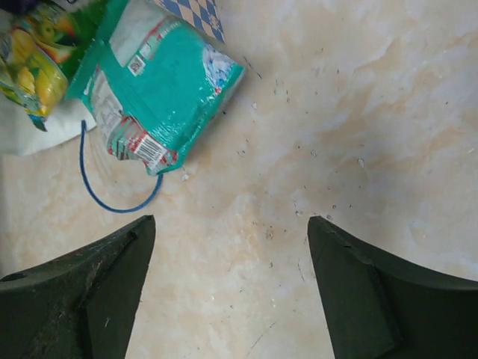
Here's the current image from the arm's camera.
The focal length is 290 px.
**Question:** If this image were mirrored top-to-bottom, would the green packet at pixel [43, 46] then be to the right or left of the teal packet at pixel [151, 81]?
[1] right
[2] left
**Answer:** [2]

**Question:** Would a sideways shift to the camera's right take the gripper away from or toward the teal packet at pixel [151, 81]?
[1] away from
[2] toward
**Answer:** [1]

